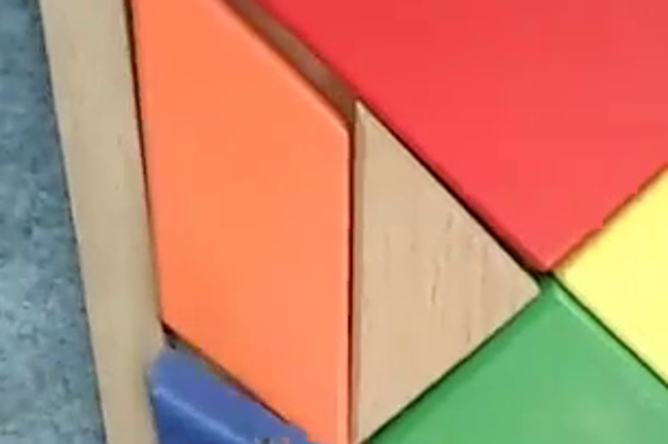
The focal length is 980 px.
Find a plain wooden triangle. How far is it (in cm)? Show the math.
Position in the image: (423, 277)
Edge pixels: (353, 273), (527, 273)
Apparent size = 527 - 353 = 174 px
Physical size ~ 2.3 cm
Depth = focal length * physical size / apparent size = 980 * 2.3 / 174 = 13.0 cm
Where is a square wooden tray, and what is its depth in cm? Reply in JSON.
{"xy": [75, 138], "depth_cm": 12.6}
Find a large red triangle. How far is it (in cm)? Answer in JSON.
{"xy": [564, 29], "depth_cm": 11.7}
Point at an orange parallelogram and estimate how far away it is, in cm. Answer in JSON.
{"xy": [240, 203], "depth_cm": 12.7}
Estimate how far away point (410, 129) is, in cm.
12.2
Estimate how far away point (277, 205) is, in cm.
12.7
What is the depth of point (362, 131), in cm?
12.2
